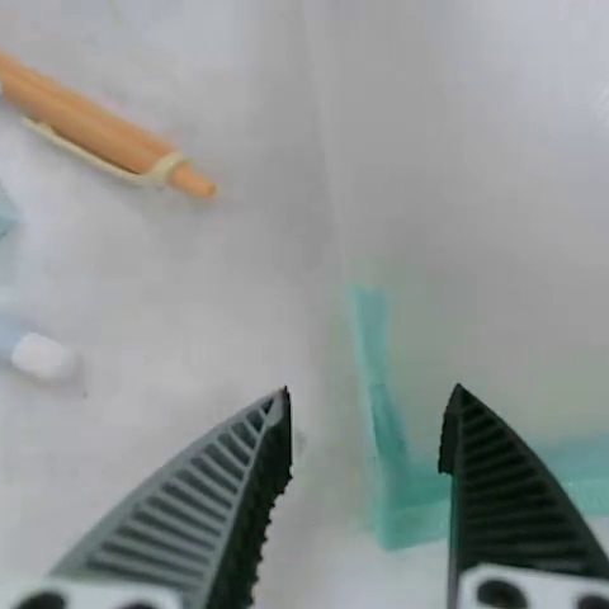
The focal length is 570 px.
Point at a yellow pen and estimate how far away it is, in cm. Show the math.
Pixel: (60, 109)
Opposite edges: (45, 136), (72, 90)
Apparent size = sqrt((72 - 45)^2 + (136 - 90)^2) = 53 px
Physical size: about 1.5 cm
Distance from the camera = focal length * physical size / apparent size = 570 * 1.5 / 53 = 16.1 cm
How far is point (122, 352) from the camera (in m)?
0.17
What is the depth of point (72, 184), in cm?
17.0
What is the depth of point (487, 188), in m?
0.15
